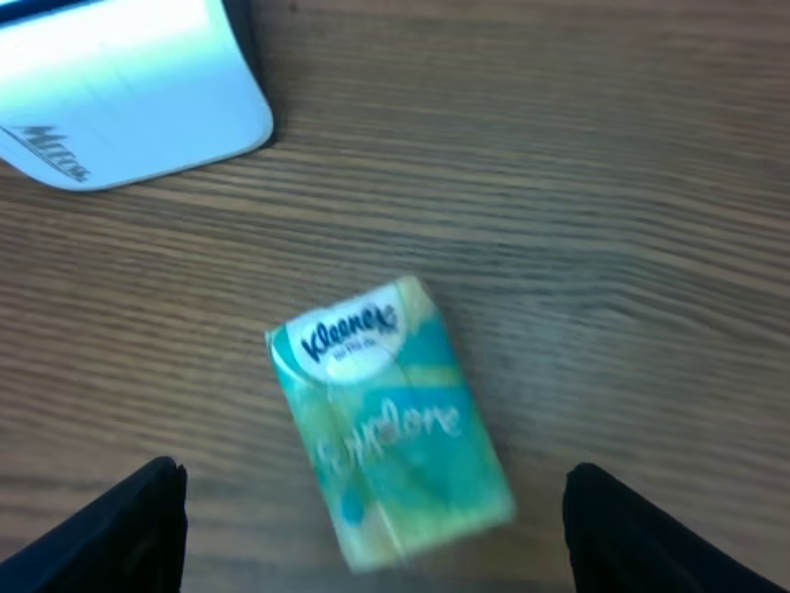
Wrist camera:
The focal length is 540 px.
(1) From the fingertips, how far forward (along the gripper axis) is the teal packet? I need it in centimetres. Just the number.
Solution: 4.9
(2) How far sideways must you move the gripper to be aligned with the teal packet? I need it in centimetres.
Solution: right: 0.2
